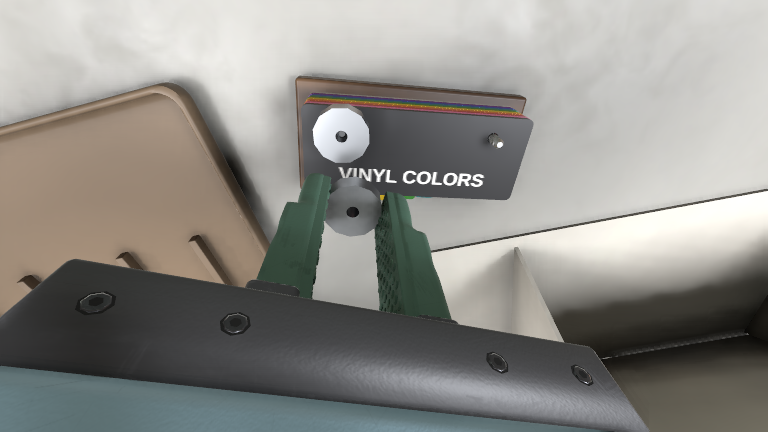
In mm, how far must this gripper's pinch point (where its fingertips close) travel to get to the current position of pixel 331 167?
35

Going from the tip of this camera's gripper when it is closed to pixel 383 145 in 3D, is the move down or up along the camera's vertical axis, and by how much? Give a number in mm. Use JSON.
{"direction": "up", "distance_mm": 31}

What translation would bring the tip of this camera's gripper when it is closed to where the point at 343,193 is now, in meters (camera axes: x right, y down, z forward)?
(-0.003, -0.003, -0.011)

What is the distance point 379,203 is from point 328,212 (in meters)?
0.02

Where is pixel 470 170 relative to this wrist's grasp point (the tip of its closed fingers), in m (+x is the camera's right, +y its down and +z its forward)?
(0.063, -0.019, 0.031)

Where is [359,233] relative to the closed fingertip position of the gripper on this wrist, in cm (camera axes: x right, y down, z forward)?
(0.3, 1.5, 0.1)

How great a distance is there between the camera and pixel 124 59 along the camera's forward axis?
0.589 feet

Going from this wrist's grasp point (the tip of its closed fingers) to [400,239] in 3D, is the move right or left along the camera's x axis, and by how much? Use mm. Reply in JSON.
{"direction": "right", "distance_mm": 20}

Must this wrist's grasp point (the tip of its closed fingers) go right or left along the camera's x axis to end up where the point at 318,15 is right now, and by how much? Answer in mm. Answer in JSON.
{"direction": "left", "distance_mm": 21}

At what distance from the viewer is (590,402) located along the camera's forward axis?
0.211 feet

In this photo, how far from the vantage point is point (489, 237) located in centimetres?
26.2

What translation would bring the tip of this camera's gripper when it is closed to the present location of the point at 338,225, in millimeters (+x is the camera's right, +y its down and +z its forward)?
(-7, 11, -2)

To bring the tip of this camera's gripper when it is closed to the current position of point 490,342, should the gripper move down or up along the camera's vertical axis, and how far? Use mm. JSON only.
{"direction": "down", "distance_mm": 34}

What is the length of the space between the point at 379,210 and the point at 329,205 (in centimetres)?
2.2

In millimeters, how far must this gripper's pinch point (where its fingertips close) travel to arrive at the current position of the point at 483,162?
79

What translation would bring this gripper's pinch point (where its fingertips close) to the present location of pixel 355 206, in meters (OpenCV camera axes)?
(0.001, 0.002, -0.007)

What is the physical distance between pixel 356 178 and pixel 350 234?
2.7cm

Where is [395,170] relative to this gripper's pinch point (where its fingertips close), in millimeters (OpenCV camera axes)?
(20, -19, 28)

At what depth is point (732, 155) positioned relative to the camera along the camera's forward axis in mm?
237

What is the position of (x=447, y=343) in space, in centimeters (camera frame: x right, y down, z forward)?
(1.3, 2.6, 6.6)
